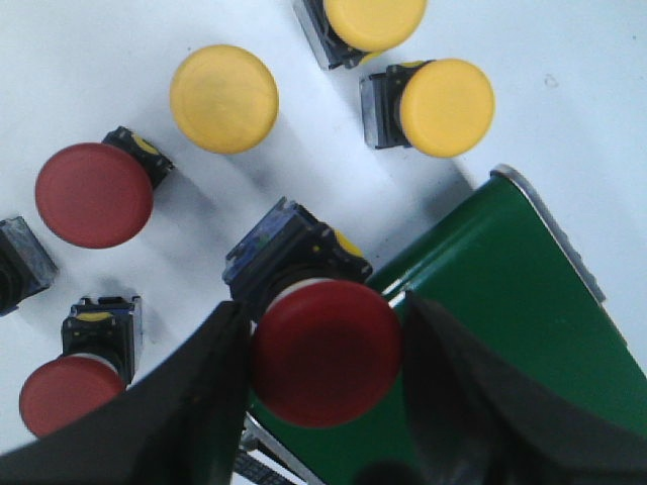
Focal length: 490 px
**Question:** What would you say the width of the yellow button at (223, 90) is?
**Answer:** 3.7 centimeters

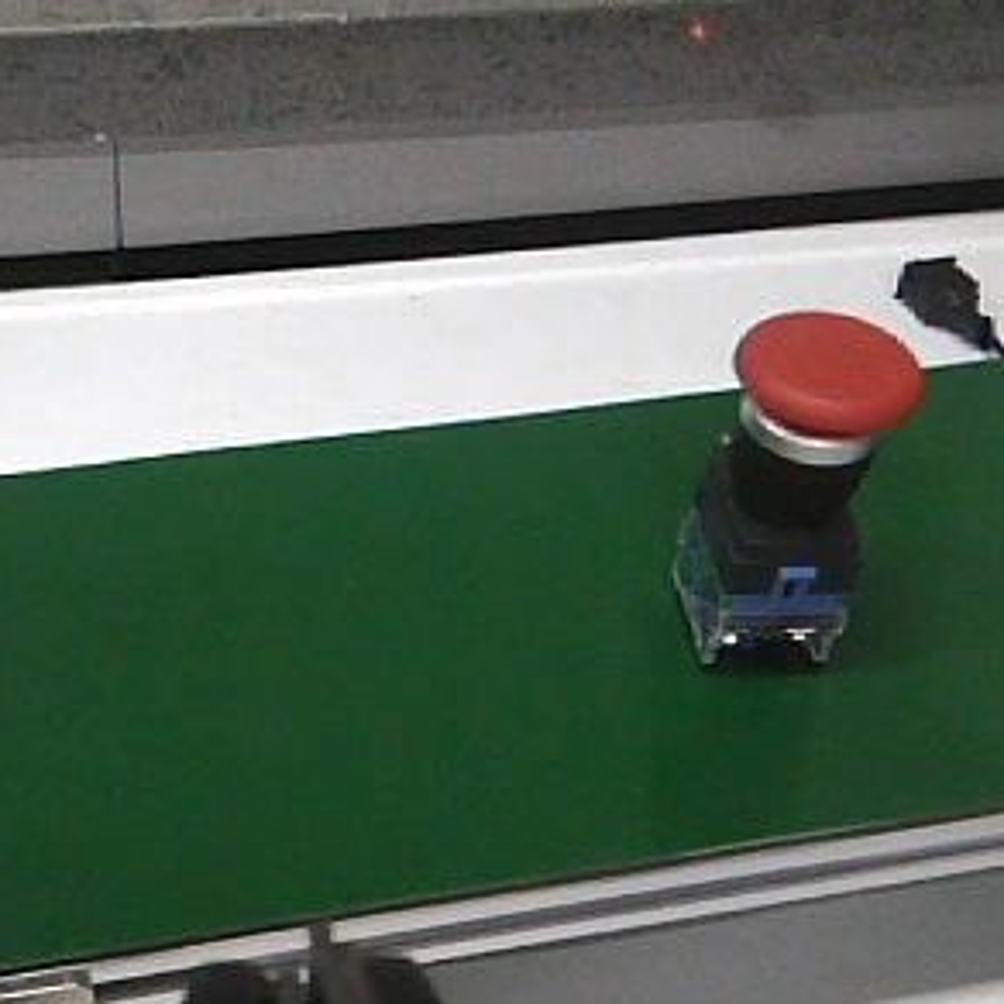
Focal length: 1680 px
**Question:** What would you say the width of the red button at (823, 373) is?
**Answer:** 3.5 centimeters

